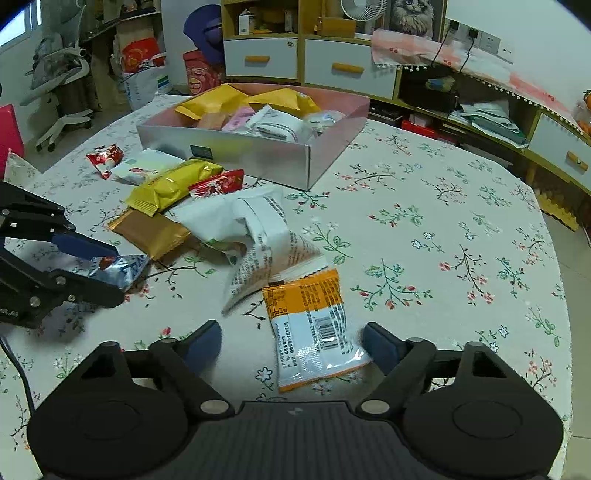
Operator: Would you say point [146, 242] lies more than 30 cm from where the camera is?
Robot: No
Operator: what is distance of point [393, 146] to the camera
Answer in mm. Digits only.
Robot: 324
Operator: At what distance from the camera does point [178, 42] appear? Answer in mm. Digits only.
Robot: 1225
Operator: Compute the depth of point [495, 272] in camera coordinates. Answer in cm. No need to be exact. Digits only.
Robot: 19
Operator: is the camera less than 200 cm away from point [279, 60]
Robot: Yes
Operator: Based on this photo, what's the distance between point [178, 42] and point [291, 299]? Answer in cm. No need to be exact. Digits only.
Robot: 194
